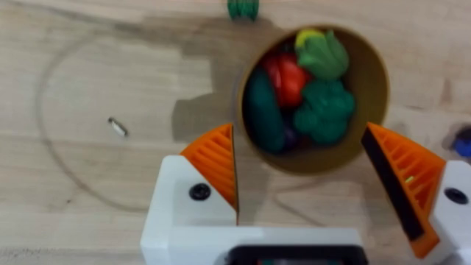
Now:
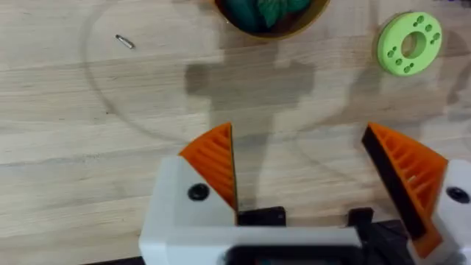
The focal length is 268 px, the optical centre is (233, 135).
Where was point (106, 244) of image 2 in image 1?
out of view
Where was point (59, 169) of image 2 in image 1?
out of view
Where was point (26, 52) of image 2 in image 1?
out of view
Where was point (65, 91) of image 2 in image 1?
[23, 166]
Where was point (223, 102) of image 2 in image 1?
hidden
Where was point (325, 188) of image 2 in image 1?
out of view
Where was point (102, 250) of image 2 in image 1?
out of view
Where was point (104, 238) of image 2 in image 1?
out of view
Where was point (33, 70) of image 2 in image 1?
out of view
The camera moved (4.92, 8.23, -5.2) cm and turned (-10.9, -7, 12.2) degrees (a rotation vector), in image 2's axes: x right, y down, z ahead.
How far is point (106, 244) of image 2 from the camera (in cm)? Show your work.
In image 1: out of view, so can't triangulate
Estimated depth ≈ 47.1 cm
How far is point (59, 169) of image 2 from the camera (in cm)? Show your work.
In image 1: out of view, so can't triangulate
Estimated depth ≈ 41.7 cm
